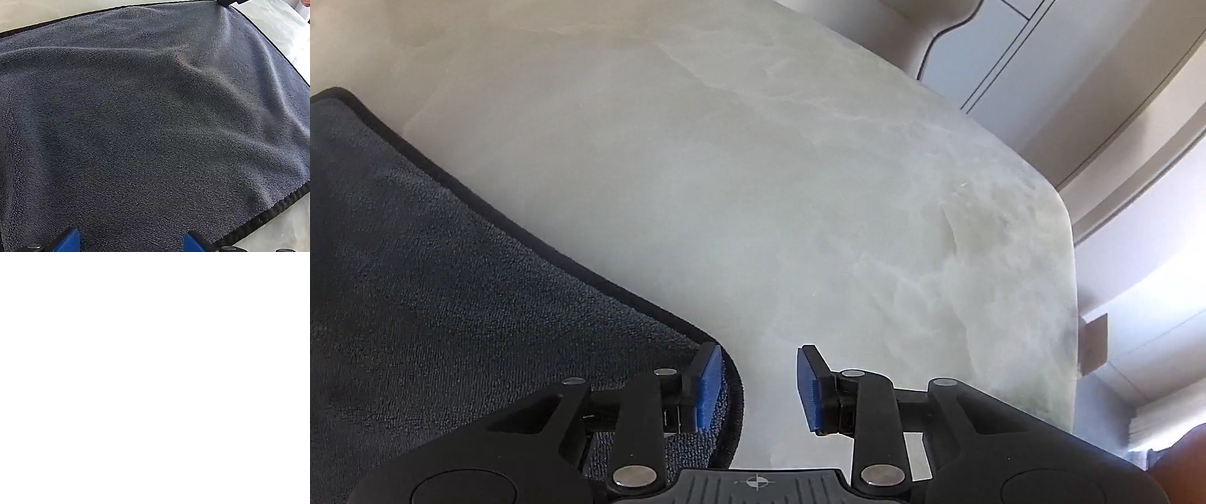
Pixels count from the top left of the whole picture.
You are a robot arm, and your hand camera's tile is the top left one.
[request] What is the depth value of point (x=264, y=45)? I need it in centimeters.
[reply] 28.6
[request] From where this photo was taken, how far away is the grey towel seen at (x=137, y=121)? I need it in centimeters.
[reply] 17.9
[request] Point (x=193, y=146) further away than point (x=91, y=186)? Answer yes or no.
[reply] yes
